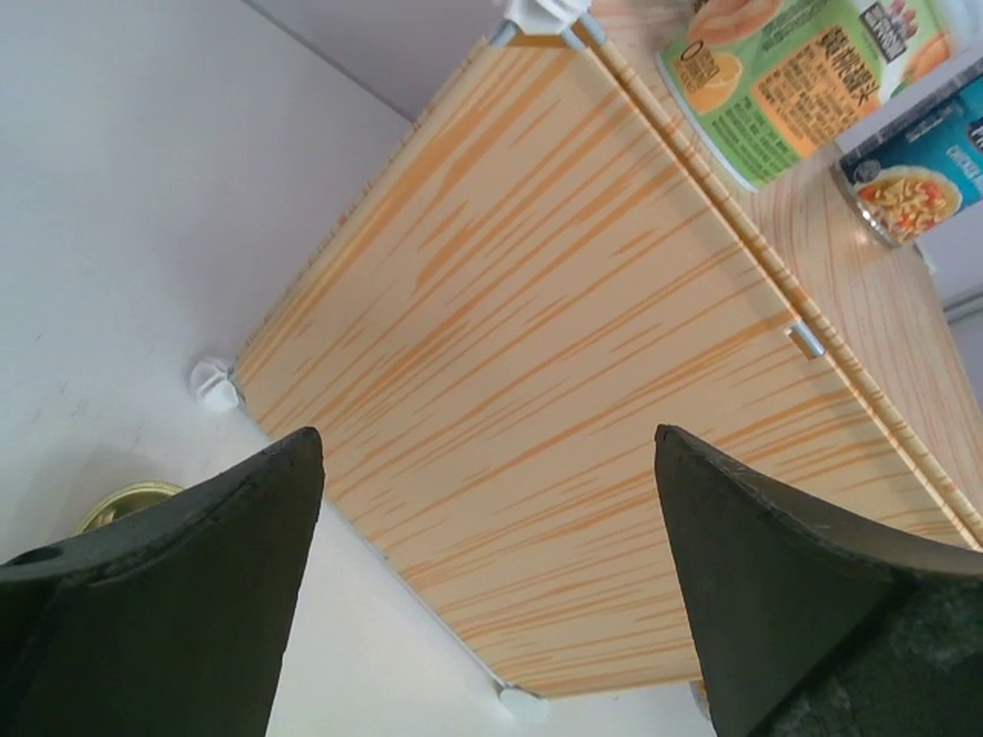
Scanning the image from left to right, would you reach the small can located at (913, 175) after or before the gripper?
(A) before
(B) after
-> (B) after
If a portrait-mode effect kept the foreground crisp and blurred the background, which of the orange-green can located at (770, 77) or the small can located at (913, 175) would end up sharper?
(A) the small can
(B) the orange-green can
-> (B) the orange-green can
